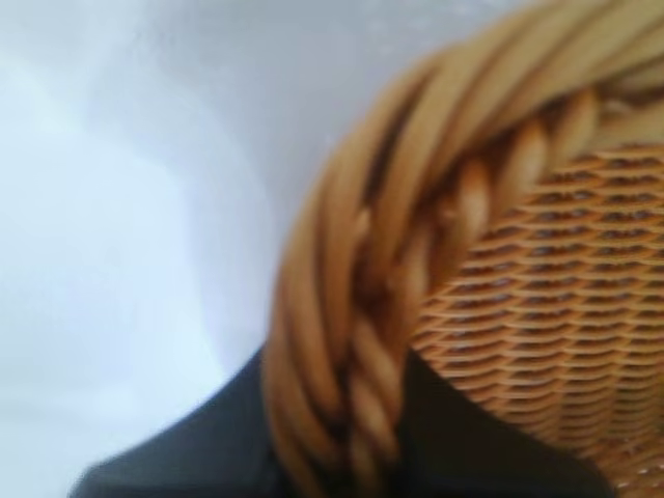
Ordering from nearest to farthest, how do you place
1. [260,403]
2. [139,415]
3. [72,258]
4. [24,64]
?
[260,403], [24,64], [72,258], [139,415]

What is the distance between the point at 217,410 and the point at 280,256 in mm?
87

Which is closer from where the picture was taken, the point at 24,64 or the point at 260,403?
the point at 260,403

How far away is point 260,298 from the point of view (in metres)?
0.17

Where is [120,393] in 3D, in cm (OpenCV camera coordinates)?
(-6.9, 5.0, 17.0)

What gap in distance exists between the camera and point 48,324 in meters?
0.15

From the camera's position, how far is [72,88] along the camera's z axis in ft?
0.43

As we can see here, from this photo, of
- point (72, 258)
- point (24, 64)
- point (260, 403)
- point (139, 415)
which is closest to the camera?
point (260, 403)

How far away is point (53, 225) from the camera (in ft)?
0.47

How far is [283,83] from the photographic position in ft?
0.46

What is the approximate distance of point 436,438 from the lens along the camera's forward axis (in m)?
0.07

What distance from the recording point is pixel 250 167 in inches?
5.84

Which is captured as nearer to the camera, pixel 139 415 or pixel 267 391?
pixel 267 391

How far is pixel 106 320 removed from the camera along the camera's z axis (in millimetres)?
158

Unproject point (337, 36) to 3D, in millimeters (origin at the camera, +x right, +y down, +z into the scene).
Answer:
(0, -51, 139)

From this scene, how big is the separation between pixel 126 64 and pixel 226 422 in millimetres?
97

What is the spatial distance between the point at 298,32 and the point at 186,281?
0.253 feet

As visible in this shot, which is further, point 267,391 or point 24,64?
point 24,64

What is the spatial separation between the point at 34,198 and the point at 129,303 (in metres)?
0.04

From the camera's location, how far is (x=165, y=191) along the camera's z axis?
0.480 ft

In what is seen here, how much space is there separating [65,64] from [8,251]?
0.05 m

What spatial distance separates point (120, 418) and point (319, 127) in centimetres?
11.3

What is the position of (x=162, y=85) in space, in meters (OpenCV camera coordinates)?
(-0.044, -0.038, 0.135)
